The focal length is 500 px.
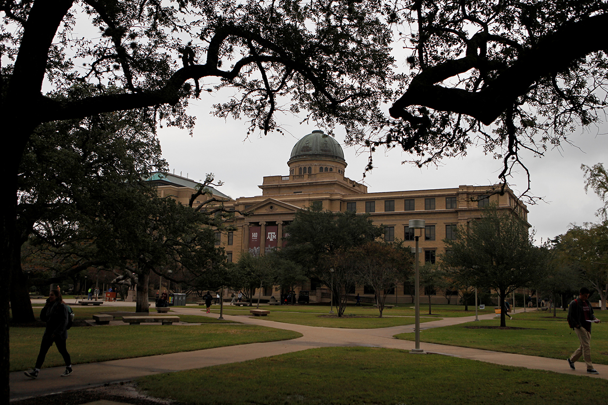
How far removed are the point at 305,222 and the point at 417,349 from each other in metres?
53.0

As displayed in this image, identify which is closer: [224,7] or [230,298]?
[224,7]

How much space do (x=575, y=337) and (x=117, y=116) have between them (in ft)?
65.4

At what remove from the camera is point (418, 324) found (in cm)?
1443

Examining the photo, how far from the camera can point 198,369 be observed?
1065cm

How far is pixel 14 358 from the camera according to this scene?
12.0 m

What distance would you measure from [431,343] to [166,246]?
611 inches

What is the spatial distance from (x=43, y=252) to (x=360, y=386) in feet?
97.7

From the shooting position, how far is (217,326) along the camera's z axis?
2359 cm

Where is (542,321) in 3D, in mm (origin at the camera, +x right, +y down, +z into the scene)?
(16529, 8283, 34978)

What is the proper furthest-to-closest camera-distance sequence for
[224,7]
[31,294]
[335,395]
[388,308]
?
[31,294] → [388,308] → [224,7] → [335,395]

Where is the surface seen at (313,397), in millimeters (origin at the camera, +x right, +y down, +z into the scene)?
(154, 3058, 7913)

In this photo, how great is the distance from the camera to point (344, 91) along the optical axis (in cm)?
1113

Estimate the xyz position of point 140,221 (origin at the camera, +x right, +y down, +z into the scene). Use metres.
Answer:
(-7.14, 0.82, 22.10)

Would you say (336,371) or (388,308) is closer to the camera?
(336,371)

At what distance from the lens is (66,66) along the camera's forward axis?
10.3 metres

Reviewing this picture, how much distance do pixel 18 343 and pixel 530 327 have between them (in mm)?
24758

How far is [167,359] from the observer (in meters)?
12.5

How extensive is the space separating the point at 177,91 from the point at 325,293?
72092 mm

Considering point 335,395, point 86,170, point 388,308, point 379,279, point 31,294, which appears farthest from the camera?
point 31,294

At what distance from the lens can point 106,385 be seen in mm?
8844

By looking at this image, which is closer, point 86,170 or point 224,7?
point 224,7

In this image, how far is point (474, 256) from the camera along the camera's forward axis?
28.7m
